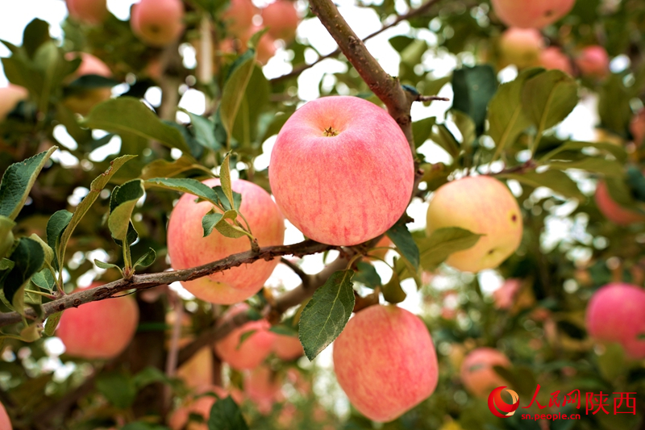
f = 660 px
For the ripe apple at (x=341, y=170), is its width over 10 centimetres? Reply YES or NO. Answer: NO
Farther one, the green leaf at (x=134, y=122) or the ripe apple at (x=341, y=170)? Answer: green leaf
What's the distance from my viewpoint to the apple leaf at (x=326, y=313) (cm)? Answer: 38.1
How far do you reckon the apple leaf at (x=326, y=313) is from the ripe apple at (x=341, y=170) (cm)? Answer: 8.3
